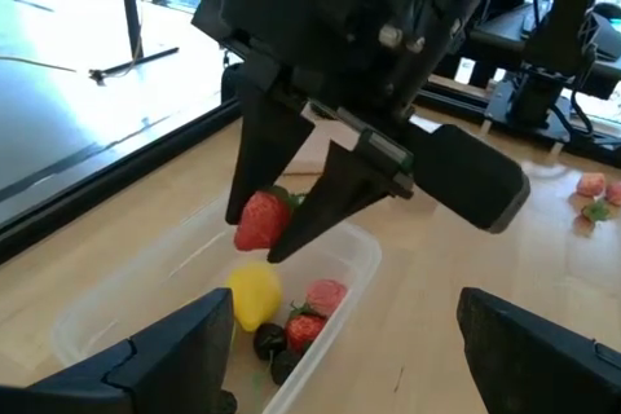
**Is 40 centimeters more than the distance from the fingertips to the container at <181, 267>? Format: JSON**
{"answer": true}

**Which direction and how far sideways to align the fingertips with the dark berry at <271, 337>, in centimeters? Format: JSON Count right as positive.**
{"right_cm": -3.6}

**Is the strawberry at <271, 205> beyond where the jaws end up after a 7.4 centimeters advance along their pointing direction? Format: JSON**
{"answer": true}

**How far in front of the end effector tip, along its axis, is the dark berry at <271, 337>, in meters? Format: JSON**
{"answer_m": 0.149}

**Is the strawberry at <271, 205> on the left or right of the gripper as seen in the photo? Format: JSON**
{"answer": "left"}

